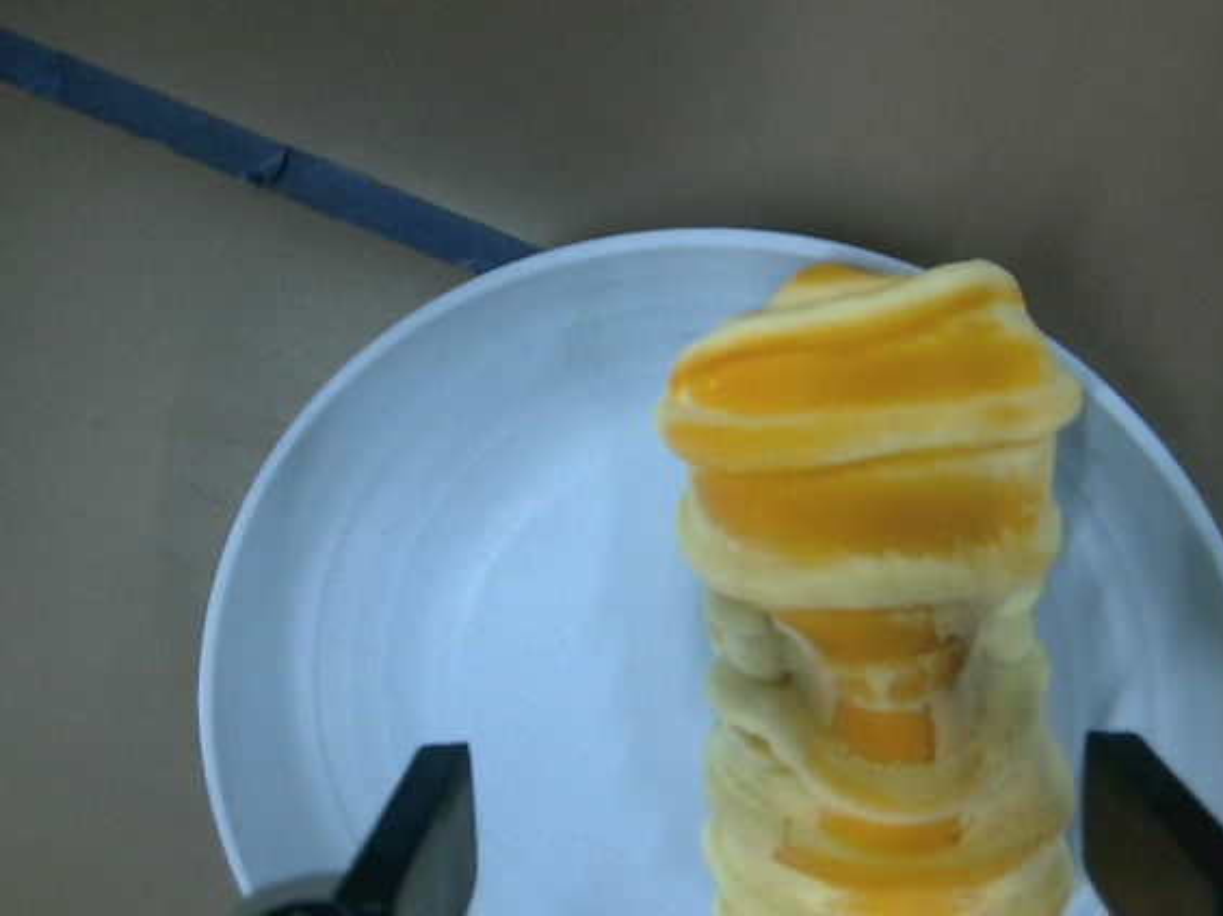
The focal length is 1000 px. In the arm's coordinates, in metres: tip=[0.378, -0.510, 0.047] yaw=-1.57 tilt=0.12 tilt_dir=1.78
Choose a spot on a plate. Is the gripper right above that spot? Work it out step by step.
Plate: at (449, 568)
Going straight down, the gripper lands at: (773, 765)
Offset right in the image ~ -0.069 m
Offset up in the image ~ 0.018 m
Image right, in the arm's axes = (cos(yaw), sin(yaw)) = (cos(-1.57), sin(-1.57)) = (0.001, -1.000)
Image up, in the arm's axes = (-sin(yaw), cos(yaw)) = (1.000, 0.001)
Move = offset right * image right + offset up * image up = -0.069 * (0.001, -1.000) + 0.018 * (1.000, 0.001) = (0.018, 0.069) m
Goal = tip + move = (0.378, -0.510) + (0.018, 0.069) = (0.396, -0.441) m
Distance to move = sqrt(0.018**2 + 0.069**2) = 0.071 m
Lined up (within 0.02 m)? 0.071 >= 0.02, so no
